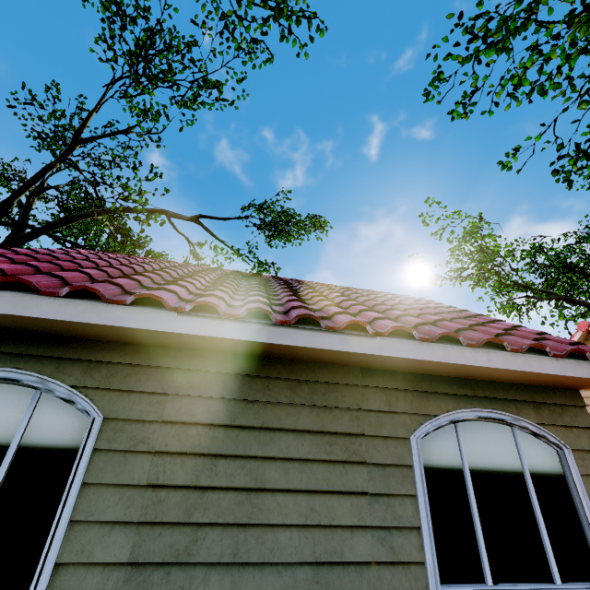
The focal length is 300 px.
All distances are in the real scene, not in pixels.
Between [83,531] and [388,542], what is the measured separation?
2.54m

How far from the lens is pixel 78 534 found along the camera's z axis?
2289 mm

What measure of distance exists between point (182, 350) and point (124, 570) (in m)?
1.73

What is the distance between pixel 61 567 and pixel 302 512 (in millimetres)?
1860

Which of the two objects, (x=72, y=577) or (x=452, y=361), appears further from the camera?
(x=452, y=361)

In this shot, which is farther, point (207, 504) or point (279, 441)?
point (279, 441)

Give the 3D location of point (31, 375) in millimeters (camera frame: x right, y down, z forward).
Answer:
(-2419, 741, 2711)

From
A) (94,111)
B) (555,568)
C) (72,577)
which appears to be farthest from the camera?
(94,111)

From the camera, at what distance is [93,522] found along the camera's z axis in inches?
92.1

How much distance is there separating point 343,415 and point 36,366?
9.88 ft

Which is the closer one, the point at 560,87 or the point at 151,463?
the point at 151,463

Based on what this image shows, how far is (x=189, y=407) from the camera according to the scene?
2854mm

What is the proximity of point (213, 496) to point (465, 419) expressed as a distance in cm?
279

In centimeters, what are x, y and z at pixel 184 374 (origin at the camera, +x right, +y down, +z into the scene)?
(-112, 81, 299)

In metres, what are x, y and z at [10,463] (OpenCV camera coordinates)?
(-2.35, 1.39, 2.44)

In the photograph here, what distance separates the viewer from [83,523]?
233 centimetres

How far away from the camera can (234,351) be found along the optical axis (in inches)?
122

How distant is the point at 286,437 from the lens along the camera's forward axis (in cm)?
290

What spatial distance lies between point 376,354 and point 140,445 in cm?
234

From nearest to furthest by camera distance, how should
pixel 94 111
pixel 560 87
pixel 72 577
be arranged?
pixel 72 577 → pixel 560 87 → pixel 94 111

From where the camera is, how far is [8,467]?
2.43 metres

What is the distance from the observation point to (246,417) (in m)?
2.91

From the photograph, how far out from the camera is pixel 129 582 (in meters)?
2.22
